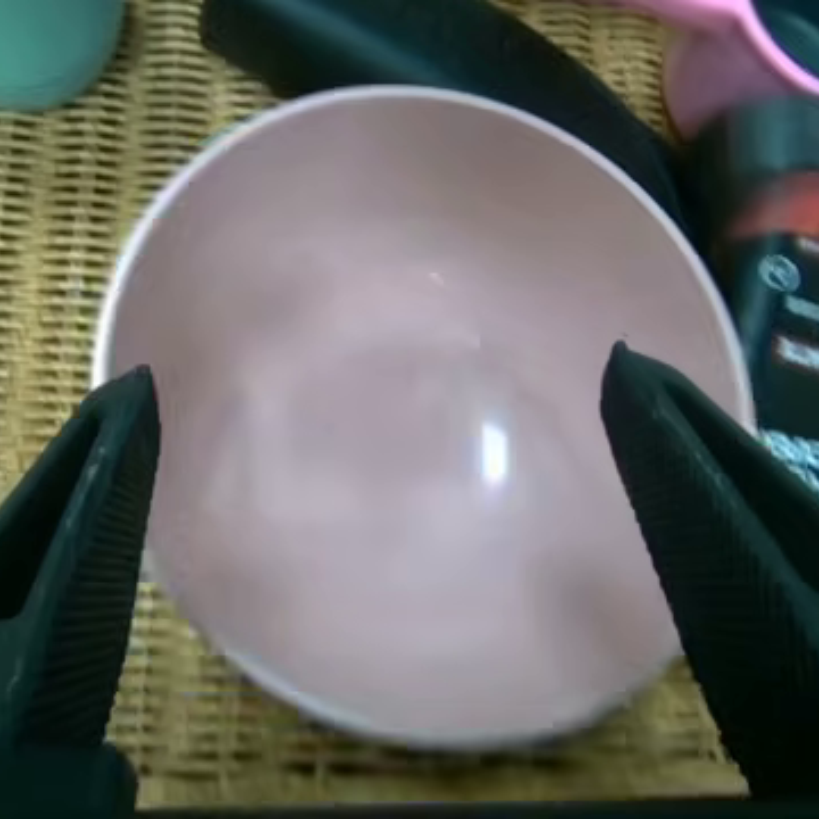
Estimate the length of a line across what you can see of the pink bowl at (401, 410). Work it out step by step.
Actual span ≈ 14.6 cm
Edges: (321, 719), (503, 106)
Span in the image = sqrt((503 - 321)^2 + (719 - 106)^2) = 639 px
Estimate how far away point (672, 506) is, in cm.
9.8
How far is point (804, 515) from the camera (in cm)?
8.4
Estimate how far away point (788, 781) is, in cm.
7.5
